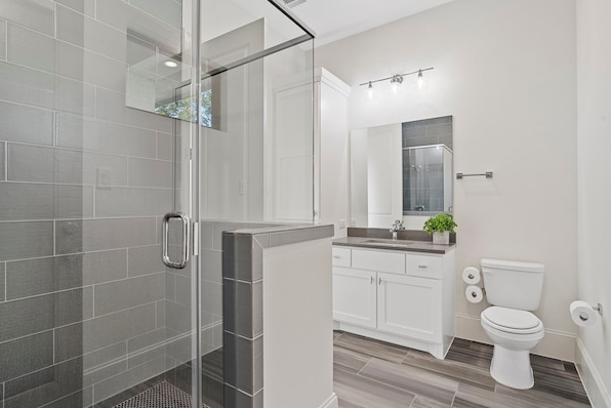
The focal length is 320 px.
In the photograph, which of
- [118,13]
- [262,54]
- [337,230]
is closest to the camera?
[118,13]

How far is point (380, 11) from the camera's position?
10.2 ft

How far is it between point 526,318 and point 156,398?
225 centimetres

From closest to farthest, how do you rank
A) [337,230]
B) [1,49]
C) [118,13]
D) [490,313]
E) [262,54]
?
[1,49] → [118,13] → [262,54] → [490,313] → [337,230]

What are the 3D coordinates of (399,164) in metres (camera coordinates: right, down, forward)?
(0.91, -0.38, 3.20)

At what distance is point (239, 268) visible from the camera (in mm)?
1234

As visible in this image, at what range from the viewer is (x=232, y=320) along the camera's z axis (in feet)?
4.12

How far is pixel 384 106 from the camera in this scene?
331cm

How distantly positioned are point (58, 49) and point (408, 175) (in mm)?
2744

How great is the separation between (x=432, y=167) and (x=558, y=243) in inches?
43.7

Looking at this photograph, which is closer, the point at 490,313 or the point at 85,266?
the point at 85,266

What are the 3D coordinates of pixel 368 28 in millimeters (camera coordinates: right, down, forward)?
(644, -1804, 3379)

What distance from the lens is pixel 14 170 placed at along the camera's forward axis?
109 cm

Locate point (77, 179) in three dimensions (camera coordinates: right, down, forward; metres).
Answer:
(-0.85, -0.09, 1.19)

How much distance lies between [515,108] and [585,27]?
63 centimetres

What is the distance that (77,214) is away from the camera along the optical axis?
1.19 m

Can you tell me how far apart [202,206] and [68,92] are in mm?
624

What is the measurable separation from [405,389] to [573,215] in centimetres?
178

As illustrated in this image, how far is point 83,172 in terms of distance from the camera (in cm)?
119

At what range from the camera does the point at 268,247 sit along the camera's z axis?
4.22ft

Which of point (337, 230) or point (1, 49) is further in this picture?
point (337, 230)

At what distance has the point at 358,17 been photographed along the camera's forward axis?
3216 millimetres

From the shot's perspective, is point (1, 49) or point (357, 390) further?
point (357, 390)
